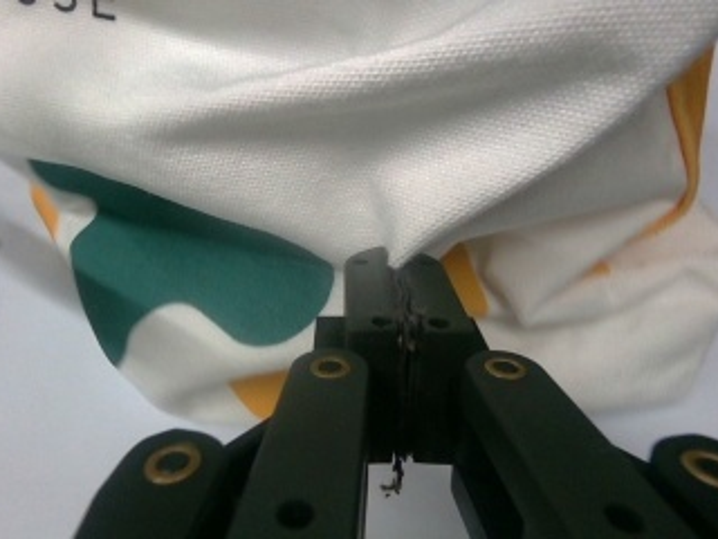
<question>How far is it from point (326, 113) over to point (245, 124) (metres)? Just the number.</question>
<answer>0.019</answer>
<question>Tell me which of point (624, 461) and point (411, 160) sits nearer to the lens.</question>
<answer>point (624, 461)</answer>
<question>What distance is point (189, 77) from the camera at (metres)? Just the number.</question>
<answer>0.108</answer>
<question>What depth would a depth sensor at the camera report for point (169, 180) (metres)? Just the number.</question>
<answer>0.119</answer>
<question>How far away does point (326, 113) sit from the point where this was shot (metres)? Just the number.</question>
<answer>0.098</answer>
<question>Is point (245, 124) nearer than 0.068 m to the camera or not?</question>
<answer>no</answer>
